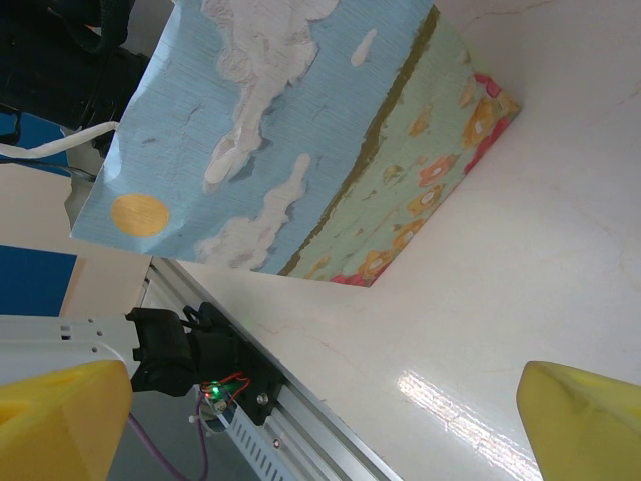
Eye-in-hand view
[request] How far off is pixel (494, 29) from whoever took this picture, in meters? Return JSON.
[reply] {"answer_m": 0.353}
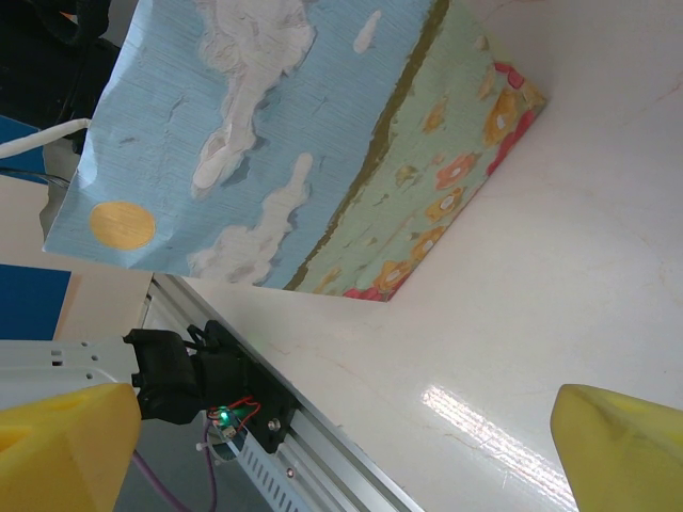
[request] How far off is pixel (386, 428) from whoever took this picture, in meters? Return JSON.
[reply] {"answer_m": 0.368}
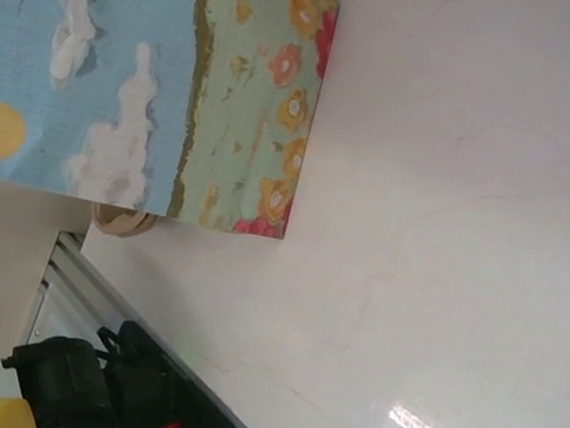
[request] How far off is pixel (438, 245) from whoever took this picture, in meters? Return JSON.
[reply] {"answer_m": 0.368}
